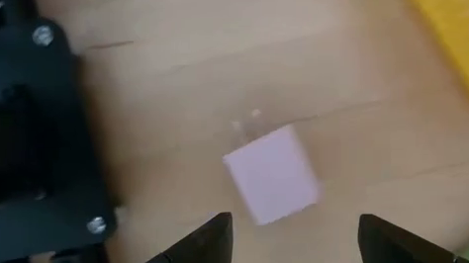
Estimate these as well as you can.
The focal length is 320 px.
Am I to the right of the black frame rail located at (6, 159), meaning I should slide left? yep
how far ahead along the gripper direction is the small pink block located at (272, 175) 64 mm
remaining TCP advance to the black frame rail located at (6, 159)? 43 mm
